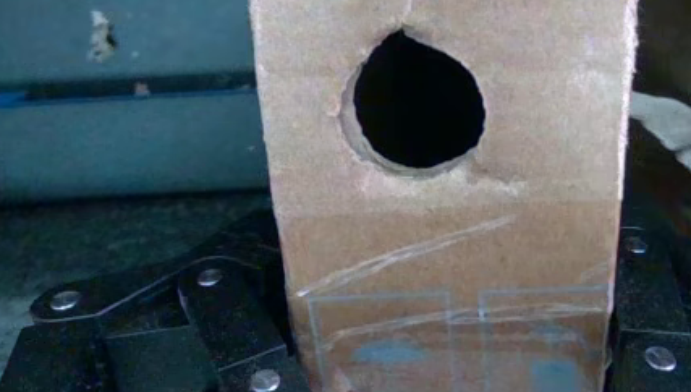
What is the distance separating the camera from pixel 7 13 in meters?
0.266

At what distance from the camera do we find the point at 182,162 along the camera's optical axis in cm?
27.2

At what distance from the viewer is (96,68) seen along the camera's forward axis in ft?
0.890

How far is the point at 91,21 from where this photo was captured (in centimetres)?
26.5

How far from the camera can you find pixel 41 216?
26.7 cm

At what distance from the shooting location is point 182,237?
253mm

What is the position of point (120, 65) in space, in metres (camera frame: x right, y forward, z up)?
(-0.082, 0.271, 0.049)

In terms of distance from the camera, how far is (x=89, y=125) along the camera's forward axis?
0.872 ft

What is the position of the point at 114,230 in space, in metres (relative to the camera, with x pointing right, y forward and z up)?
(-0.078, 0.254, -0.011)

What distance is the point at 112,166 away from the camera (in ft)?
0.890

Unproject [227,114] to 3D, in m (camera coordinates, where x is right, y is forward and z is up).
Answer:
(-0.043, 0.266, 0.030)

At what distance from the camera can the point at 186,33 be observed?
265 mm
